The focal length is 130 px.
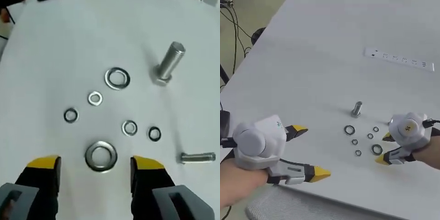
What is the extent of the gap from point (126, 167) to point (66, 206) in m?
0.084

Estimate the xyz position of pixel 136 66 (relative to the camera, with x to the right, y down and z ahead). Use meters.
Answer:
(0.041, -0.063, 0.184)

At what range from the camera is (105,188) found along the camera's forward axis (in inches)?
5.04

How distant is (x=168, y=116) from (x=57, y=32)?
23.6cm

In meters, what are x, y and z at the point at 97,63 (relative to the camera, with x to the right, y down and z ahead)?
(-0.017, -0.067, 0.181)

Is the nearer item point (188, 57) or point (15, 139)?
point (15, 139)

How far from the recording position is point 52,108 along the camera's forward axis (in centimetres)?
15.3

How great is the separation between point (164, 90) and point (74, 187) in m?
0.169

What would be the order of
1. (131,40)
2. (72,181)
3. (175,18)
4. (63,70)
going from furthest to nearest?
(175,18) > (131,40) > (63,70) > (72,181)

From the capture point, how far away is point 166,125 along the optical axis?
0.517ft

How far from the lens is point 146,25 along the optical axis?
0.224 meters

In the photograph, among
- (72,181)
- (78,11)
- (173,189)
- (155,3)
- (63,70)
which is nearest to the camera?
(173,189)

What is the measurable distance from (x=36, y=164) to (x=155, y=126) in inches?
5.32

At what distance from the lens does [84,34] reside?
202 mm

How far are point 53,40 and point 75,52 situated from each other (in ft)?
0.191

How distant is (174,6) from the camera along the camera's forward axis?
0.950 ft

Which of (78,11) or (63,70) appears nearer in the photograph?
(63,70)

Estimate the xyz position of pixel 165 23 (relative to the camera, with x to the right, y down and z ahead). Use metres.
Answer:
(0.137, -0.192, 0.236)

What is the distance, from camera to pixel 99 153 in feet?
0.462

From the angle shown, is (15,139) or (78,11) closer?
(15,139)

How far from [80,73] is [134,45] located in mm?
105

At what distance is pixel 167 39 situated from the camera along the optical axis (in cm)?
21.5

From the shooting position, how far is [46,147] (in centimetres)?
13.7
